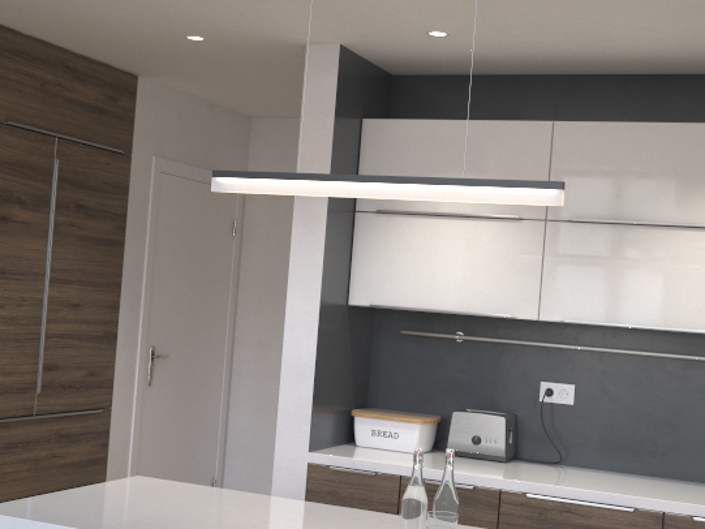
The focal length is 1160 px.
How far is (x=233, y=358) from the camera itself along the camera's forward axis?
6.81 metres

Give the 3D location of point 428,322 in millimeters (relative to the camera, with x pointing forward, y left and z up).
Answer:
(5096, -334, -256)

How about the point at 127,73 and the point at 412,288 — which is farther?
the point at 127,73

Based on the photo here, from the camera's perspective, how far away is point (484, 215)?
4.68m

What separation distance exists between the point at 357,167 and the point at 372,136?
0.15 m

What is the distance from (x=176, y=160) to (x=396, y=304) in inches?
73.1

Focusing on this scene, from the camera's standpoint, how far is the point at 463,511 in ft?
14.3

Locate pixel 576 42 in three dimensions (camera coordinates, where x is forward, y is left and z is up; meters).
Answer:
(4.33, -0.84, 0.83)

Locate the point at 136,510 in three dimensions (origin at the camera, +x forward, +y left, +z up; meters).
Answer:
(3.19, 0.60, -0.68)

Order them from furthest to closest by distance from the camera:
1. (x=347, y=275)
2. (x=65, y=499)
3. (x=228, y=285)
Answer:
(x=228, y=285)
(x=347, y=275)
(x=65, y=499)

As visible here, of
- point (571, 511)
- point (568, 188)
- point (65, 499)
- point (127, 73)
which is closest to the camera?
point (65, 499)

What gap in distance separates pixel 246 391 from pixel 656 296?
3.02 metres

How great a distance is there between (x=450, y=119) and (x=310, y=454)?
160 cm

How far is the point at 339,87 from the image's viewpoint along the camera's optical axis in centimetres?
470

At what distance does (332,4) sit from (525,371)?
1800 mm

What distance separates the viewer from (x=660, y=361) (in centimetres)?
470

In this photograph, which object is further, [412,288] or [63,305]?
[63,305]

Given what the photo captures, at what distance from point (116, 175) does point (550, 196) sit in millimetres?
3212

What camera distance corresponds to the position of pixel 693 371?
15.2 ft

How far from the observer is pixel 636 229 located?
14.6 ft

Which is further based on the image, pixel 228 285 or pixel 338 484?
pixel 228 285

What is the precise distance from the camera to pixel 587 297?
4.51m

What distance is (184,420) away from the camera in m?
6.35
